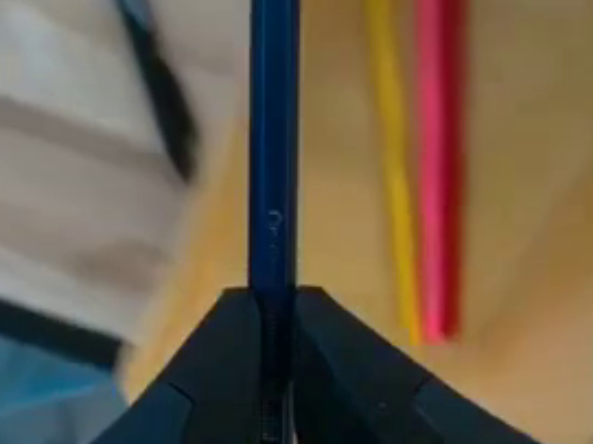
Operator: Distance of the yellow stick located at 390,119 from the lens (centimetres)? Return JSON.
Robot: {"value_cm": 26.4}
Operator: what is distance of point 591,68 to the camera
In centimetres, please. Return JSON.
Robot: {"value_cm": 25.5}
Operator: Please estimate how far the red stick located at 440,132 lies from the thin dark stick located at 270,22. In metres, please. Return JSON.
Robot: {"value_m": 0.180}
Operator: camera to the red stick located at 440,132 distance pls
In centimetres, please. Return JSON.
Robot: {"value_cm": 26.3}
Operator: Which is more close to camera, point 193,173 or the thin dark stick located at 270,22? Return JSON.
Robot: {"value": "thin dark stick located at 270,22"}
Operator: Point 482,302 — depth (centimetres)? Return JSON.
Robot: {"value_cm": 30.0}
